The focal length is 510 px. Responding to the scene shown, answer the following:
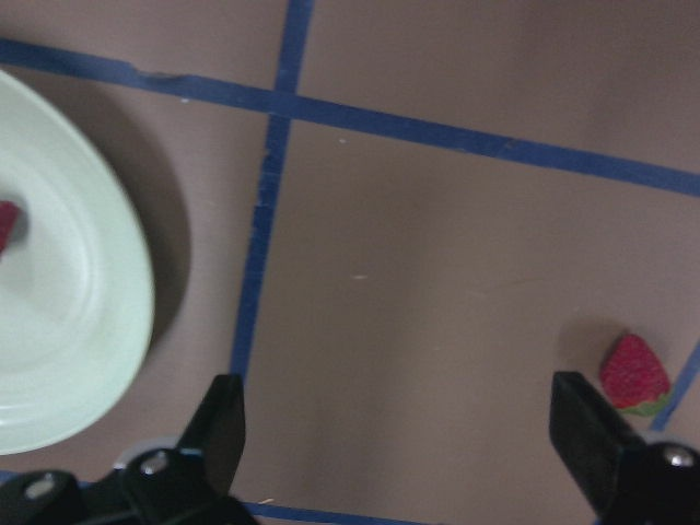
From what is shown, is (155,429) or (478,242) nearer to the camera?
(478,242)

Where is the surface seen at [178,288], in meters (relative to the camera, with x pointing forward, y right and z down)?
(0.249, -0.087, 0.013)

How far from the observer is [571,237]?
24.2 cm

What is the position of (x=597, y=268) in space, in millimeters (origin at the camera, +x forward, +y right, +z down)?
(249, 116, 4)

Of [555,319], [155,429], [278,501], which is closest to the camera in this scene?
[555,319]

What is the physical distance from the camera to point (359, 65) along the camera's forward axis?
0.210m

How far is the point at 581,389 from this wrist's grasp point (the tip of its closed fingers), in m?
0.054

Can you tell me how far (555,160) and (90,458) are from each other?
0.969ft

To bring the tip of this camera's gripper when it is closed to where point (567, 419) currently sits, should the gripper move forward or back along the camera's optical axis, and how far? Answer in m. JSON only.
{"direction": "back", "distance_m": 0.027}

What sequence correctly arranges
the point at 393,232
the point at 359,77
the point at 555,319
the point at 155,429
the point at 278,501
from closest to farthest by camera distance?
the point at 359,77 < the point at 393,232 < the point at 555,319 < the point at 155,429 < the point at 278,501

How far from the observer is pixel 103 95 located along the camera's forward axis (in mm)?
212

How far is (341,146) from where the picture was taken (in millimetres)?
223

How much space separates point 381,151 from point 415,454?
176mm

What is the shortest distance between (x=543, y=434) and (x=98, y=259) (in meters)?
0.251

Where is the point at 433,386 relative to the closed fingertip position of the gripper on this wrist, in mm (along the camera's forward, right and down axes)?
(117, 29, 29)

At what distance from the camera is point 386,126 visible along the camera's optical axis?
220 millimetres

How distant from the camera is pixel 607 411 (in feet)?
0.390

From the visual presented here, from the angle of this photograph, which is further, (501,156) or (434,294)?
(434,294)

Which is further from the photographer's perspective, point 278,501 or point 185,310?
point 278,501

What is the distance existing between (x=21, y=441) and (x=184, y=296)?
4.47 inches

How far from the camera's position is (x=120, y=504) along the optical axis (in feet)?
0.303

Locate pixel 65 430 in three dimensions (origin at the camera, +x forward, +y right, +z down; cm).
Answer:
(25.6, -14.7, 8.5)

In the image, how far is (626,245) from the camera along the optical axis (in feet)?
0.802

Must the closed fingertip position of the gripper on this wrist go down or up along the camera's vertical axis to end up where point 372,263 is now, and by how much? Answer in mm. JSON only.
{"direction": "up", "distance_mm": 38}

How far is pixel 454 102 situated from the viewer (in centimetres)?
21.6

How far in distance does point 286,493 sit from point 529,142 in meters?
0.239

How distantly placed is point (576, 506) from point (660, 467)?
0.259m
